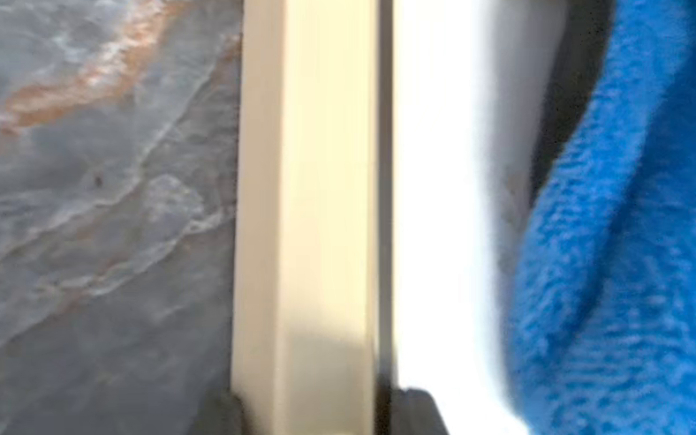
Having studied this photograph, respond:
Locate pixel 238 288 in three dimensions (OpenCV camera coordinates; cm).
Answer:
(-1.8, 1.0, 10.0)

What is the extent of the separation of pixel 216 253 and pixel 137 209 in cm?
1.5

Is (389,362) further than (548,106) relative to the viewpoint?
No

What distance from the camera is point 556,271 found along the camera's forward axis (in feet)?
0.353

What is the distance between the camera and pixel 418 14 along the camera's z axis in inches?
4.34

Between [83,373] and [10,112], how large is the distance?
3.9cm

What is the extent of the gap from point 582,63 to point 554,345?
0.047m

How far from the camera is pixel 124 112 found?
93 mm

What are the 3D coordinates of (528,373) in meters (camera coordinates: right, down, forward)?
(0.031, 0.024, 0.115)

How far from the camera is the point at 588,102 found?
10.7cm

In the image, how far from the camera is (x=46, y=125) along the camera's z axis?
8.8cm

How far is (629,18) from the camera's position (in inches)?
3.92

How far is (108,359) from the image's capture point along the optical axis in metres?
0.096

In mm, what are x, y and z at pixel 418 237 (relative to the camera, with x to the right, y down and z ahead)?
(12, 3, 113)

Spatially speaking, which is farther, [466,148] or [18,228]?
[466,148]

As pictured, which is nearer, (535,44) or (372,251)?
(372,251)

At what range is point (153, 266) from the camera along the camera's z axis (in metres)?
0.098

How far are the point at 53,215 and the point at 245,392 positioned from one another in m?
0.039

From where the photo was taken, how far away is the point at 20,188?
87 mm

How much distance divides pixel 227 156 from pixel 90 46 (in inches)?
1.13
